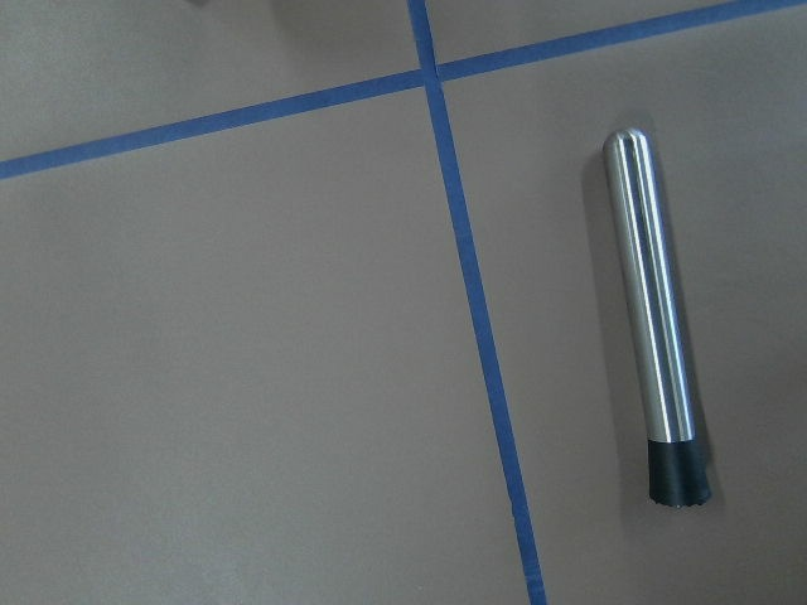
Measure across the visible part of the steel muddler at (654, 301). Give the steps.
Physical size ≈ 21.1 cm
Edge pixels: (631, 129), (682, 506)
Size in pixels = √((682 − 631)² + (506 − 129)²) = 380 px
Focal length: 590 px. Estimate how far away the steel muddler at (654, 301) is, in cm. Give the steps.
Distance = focal length × physical size ÷ size in pixels = 590 × 21.1 ÷ 380 = 32.8 cm
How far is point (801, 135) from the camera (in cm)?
33.3
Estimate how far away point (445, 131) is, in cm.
33.7
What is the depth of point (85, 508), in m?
0.354
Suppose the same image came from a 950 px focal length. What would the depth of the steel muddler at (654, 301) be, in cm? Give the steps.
Distance = focal length × physical size ÷ size in pixels = 950 × 21.1 ÷ 380 = 52.8 cm
